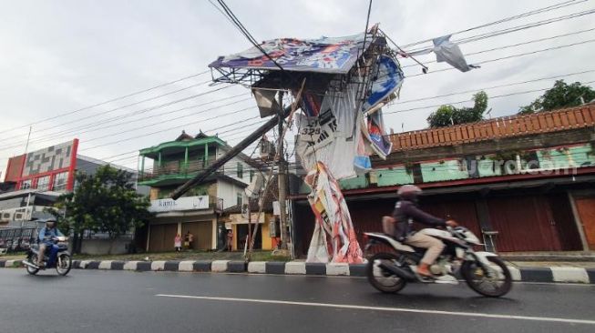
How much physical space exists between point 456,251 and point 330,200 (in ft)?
17.7

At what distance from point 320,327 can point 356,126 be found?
28.2ft

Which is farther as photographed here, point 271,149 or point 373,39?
point 271,149

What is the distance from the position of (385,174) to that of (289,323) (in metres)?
11.1

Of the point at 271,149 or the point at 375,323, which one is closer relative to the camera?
the point at 375,323

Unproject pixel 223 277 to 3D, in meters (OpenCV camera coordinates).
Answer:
(-1.84, 2.76, 7.80)

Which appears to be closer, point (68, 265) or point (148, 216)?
point (68, 265)

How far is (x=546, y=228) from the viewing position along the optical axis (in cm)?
1137

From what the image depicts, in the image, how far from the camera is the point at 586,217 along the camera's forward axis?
10.9 meters

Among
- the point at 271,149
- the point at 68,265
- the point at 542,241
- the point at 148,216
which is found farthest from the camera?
the point at 148,216

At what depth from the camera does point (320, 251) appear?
10242mm

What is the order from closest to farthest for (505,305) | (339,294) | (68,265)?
(505,305) → (339,294) → (68,265)

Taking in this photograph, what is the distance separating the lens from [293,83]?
11.9 metres

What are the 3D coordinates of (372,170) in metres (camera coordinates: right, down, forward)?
(3.27, 0.18, 13.70)

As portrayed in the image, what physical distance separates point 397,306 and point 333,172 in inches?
275

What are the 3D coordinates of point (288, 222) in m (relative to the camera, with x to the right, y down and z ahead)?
(-0.41, 2.52, 14.05)

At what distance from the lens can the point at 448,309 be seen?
3623mm

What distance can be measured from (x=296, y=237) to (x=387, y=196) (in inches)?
167

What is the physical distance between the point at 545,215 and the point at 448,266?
31.9 ft

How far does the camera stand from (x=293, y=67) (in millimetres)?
10625

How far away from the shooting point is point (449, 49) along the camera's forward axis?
9.98 m

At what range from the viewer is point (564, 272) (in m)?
6.21

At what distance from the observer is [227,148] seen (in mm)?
26875
